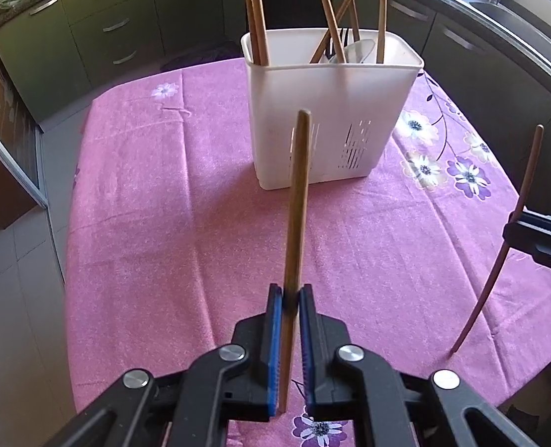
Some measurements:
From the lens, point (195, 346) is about 25.1 cm away.
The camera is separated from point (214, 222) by 31.2 cm.
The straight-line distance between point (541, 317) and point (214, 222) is 41.1 cm.
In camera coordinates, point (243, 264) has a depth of 29.1 cm.
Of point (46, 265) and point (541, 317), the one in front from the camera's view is point (541, 317).
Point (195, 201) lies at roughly 32.4 cm from the camera.
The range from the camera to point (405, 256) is 29.8 cm.
